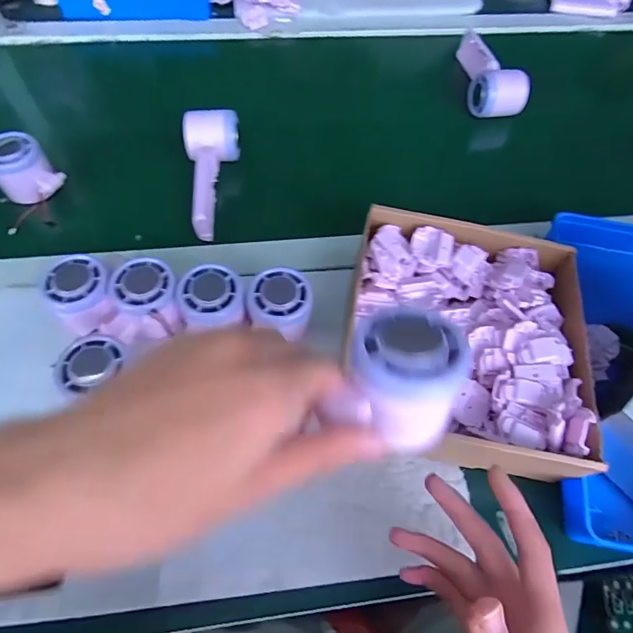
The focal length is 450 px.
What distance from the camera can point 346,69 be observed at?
1.285 m

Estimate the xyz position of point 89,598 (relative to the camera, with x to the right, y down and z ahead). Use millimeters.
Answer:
(-158, 197, 313)

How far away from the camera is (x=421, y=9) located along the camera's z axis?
2.481 feet

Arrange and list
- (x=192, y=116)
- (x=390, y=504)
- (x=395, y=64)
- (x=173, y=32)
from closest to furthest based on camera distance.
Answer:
(x=390, y=504) → (x=192, y=116) → (x=173, y=32) → (x=395, y=64)

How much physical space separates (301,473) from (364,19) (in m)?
0.785

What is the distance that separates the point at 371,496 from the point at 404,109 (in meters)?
1.209

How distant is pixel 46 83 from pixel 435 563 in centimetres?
87.0

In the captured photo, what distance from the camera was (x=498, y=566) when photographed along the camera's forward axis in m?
0.273

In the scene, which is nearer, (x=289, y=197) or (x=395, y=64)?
(x=395, y=64)

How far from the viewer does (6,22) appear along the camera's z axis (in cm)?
66.5

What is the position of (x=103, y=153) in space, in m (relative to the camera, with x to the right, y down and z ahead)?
(-0.390, -0.300, 0.825)

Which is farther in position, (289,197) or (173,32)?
(289,197)

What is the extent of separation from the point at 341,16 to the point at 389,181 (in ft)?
2.429

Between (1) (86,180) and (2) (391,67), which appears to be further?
(2) (391,67)

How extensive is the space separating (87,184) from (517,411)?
2.671 ft

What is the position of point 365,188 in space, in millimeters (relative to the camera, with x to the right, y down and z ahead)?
(162, -420, 1480)

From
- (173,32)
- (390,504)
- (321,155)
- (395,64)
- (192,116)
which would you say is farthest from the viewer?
(321,155)

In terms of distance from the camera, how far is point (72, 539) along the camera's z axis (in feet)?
0.471

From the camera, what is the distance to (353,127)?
1.383m

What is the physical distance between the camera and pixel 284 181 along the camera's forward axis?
1516mm

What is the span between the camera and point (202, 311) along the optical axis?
1.220ft

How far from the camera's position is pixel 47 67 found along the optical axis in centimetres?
72.6

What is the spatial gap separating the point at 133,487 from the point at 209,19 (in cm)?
74.7
